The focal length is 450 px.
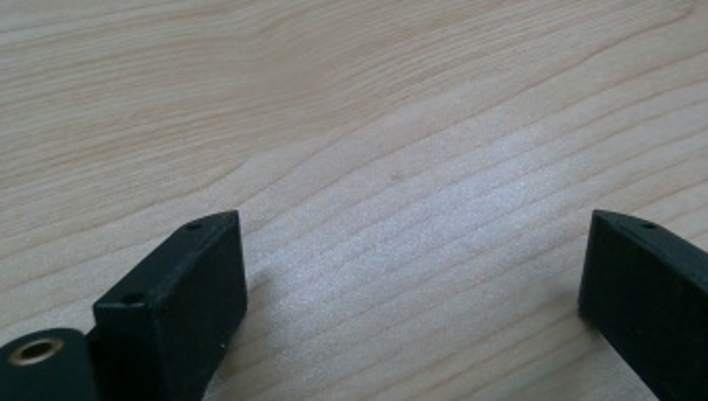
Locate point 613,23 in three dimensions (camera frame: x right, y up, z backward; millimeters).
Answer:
(86, 59, -147)

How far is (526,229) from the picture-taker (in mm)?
111

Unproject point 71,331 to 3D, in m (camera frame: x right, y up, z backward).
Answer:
(-0.039, -0.018, -0.062)

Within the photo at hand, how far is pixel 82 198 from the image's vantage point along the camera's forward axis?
12.0 centimetres

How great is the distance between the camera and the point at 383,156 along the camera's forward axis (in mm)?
123

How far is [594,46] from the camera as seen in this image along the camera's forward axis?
14.2 cm

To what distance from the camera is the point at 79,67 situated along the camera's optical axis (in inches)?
5.65

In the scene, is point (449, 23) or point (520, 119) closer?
point (520, 119)

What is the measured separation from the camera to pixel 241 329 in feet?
0.333

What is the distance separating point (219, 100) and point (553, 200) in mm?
98

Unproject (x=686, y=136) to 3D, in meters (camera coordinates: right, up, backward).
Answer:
(0.094, 0.018, -0.123)

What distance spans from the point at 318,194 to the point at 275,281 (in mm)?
25

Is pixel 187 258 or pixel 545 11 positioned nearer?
pixel 187 258

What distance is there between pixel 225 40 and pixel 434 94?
0.229 ft

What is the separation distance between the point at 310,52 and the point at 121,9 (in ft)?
0.226

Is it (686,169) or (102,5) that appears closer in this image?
(686,169)

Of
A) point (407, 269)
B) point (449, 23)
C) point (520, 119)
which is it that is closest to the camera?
point (407, 269)

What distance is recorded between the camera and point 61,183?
0.400ft

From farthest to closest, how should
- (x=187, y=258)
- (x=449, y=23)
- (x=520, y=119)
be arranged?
(x=449, y=23) → (x=520, y=119) → (x=187, y=258)

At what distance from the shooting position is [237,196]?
118 mm

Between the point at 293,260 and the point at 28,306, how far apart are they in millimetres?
62

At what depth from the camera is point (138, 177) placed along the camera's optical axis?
0.401 feet

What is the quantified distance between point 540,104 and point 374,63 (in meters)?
0.051
